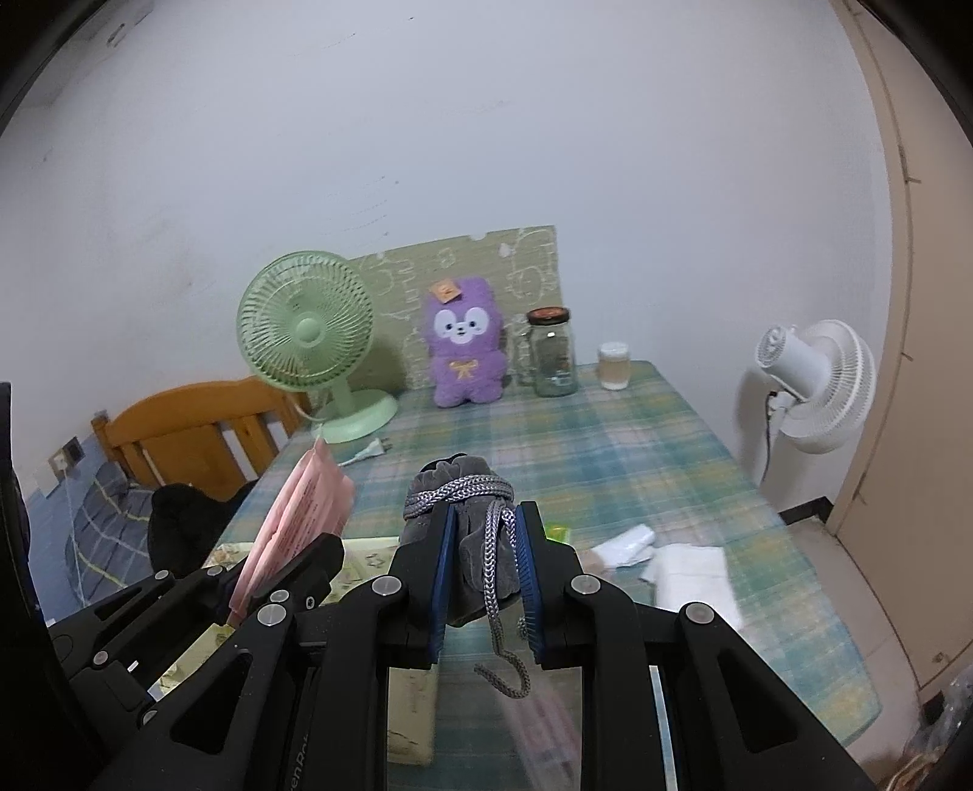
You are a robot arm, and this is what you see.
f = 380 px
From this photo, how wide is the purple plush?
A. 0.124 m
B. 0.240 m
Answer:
A.
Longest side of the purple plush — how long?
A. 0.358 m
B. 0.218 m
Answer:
B.
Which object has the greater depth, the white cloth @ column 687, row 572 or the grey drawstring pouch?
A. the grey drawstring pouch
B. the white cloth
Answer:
B.
